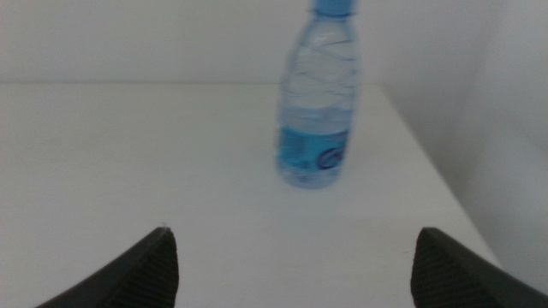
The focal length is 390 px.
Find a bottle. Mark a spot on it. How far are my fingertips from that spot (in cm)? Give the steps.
Where the fingertips would meet: at (295, 256), depth ~ 11.9 cm
Bottle: at (318, 102), depth ~ 30.1 cm
Forward = object depth - fingertip depth = 30.1 - 11.9 = 18.2 cm
Right of the fingertips ~ 2.8 cm
Down from the fingertips ~ -7.1 cm
Straight-line distance = sqrt(forward**2 + right**2 + down**2) = sqrt(18.2**2 + 2.8**2 + (-7.1)**2) = 19.7 cm
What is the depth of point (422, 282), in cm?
11.1
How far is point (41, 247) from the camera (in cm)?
28.6
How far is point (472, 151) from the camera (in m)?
0.56
